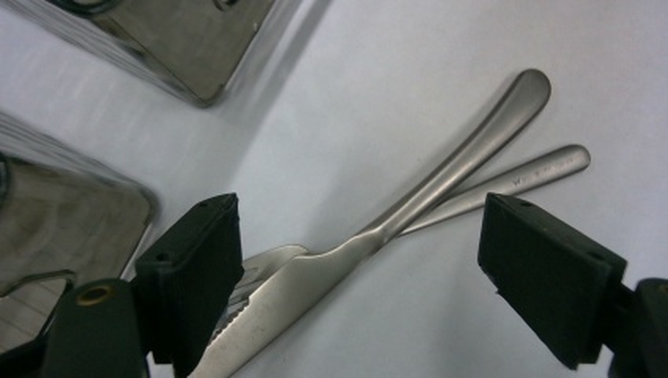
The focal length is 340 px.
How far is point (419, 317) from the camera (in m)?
0.150
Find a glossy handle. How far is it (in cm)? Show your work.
Location: (522, 101)
Endpoints: (378, 241), (546, 77)
Apparent span = √((546 - 378)² + (241 - 77)²) = 235 px
Physical span ≈ 10.9 cm
Distance = focal length × physical span / apparent span = 340 × 10.9 / 235 = 15.8 cm
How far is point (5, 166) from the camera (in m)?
0.086
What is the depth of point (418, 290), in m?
0.152
